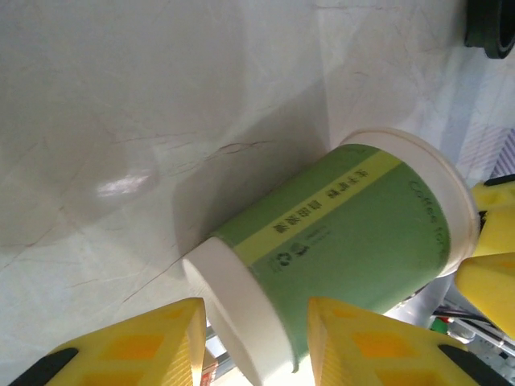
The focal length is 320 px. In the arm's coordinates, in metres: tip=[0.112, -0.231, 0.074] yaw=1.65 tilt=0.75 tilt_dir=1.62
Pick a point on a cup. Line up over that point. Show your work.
Cup: pixel (346, 233)
Spot straight below the gripper: (158, 233)
Offset right in the picture ~ 0.048 m
Offset up in the picture ~ 0.004 m
Picture right, in the arm's axes = (cos(yaw), sin(yaw)) = (cos(1.65), sin(1.65)) = (-0.079, 0.997)
Picture up, in the arm's axes = (-sin(yaw), cos(yaw)) = (-0.997, -0.079)
Move = offset right * picture right + offset up * picture up = 0.048 * (-0.079, 0.997) + 0.004 * (-0.997, -0.079) = (-0.008, 0.048) m
New position = tip + move = (0.112, -0.231) + (-0.008, 0.048) = (0.104, -0.183) m
Length of the move = sqrt((-0.008)**2 + 0.048**2) = 0.049 m
Lined up already (within 0.02 m)? 0.049 >= 0.02, so no
